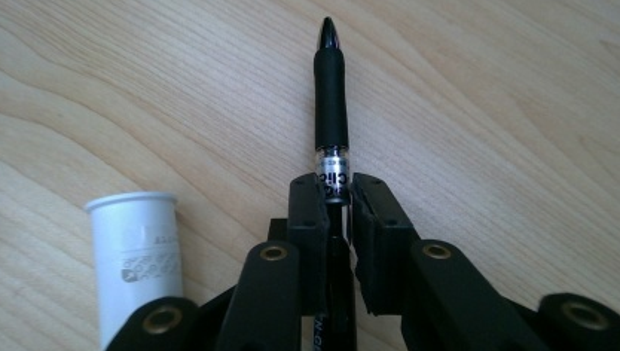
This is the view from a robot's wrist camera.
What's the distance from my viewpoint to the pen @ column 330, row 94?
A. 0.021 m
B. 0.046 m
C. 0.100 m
C.
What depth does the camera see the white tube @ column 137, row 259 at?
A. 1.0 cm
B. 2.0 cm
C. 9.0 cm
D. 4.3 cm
C.
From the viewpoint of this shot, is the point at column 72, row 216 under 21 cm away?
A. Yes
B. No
A.
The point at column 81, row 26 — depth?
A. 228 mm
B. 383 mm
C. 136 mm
C.
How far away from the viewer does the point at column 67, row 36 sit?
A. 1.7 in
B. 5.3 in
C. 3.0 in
B.
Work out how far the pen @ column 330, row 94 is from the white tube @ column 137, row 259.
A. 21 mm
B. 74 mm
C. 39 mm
B.
